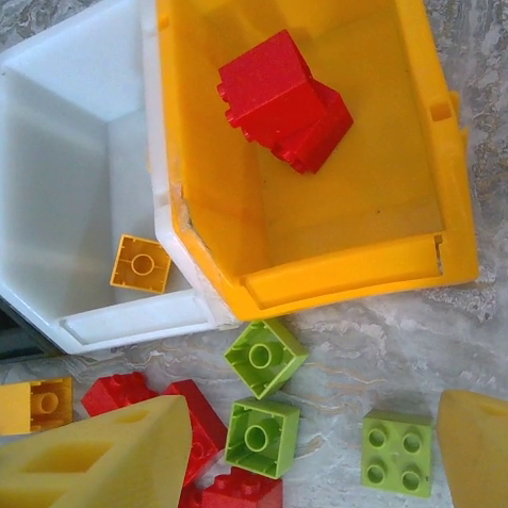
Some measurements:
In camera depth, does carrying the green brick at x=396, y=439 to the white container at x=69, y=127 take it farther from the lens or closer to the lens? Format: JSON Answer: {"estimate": "farther"}
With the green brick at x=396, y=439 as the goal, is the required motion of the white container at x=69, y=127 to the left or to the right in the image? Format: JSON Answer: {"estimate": "right"}
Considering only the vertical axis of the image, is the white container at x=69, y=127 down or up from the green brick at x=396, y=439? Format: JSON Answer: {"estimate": "up"}
